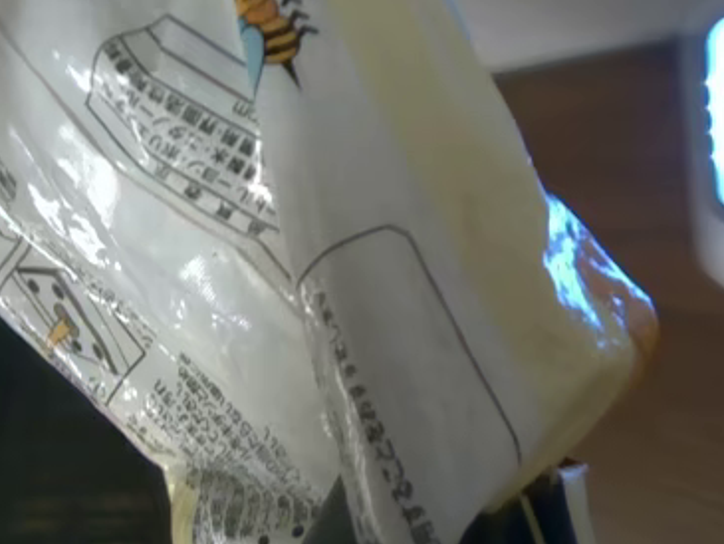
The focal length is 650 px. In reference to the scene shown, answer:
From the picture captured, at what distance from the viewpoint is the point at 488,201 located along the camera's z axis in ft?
0.30

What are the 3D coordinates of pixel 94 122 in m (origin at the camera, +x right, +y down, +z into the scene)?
(-0.052, -0.030, 0.129)

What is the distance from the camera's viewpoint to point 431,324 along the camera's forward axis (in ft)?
0.28

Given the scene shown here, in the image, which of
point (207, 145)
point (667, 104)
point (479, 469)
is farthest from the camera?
point (667, 104)

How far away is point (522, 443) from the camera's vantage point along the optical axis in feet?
0.27

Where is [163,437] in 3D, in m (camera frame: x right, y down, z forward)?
(-0.043, 0.036, 0.144)

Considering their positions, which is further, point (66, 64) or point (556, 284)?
point (66, 64)

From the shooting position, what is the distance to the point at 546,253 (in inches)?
3.74

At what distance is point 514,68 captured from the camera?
0.47 m

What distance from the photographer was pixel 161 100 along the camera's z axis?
0.12 meters

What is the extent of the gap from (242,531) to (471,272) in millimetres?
75

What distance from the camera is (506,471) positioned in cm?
7.9

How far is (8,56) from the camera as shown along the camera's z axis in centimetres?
13.2

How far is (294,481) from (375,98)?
74 millimetres

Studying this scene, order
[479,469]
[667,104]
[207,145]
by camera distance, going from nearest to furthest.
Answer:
[479,469]
[207,145]
[667,104]

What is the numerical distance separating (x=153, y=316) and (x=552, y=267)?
86 millimetres

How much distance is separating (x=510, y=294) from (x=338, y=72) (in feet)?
0.13

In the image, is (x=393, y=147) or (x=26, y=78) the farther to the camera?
(x=26, y=78)

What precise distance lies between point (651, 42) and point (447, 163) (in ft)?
1.14

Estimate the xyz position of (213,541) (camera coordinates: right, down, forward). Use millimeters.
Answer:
(-29, 53, 129)

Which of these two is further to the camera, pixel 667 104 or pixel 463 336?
pixel 667 104

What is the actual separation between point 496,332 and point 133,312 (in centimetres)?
8.7

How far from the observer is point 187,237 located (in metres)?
0.13
